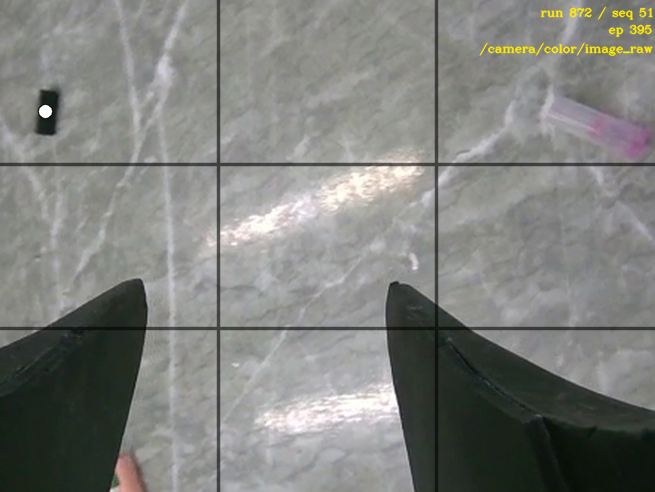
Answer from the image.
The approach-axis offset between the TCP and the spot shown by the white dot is 9.1 inches.
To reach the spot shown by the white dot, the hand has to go left.
